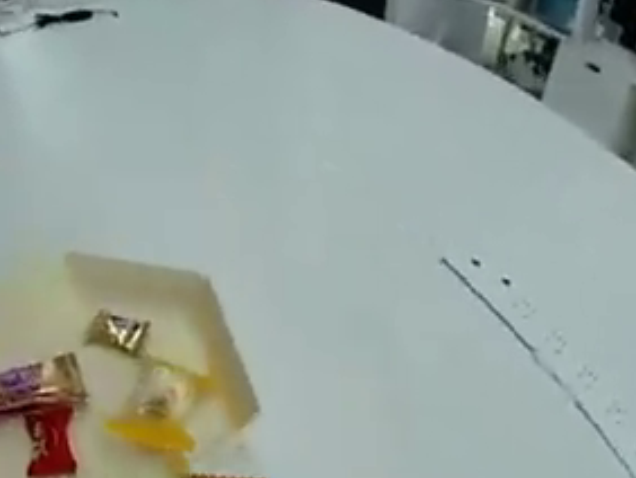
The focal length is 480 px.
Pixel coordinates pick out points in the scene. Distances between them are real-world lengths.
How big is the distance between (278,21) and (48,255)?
0.84 meters

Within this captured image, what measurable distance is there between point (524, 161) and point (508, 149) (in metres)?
0.03

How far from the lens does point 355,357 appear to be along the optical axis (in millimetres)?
333

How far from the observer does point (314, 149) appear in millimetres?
550

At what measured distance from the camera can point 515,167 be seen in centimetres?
61.8

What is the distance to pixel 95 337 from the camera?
299mm

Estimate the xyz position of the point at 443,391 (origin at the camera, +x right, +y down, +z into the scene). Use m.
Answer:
(0.093, 0.105, 0.323)

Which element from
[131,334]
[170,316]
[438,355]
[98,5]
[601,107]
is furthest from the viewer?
[601,107]

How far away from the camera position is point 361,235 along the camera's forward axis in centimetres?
44.0

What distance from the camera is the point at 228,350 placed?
286 mm

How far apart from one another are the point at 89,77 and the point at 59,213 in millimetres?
373

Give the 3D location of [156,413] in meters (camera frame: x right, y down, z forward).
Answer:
(-0.089, 0.097, 0.241)

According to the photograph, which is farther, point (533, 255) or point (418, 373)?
point (533, 255)

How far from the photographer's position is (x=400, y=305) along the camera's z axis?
1.247 feet

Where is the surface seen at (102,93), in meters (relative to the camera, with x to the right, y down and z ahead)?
(-0.298, -0.223, 0.619)

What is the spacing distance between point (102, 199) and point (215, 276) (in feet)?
0.51

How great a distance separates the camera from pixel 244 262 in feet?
1.27

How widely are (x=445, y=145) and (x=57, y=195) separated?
1.578 feet

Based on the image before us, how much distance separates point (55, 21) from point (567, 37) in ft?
6.71

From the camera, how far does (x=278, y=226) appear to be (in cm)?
43.1

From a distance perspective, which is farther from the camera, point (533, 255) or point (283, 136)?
point (283, 136)

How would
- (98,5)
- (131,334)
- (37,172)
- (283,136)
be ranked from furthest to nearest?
(98,5) > (283,136) > (37,172) > (131,334)

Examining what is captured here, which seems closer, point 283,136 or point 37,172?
point 37,172
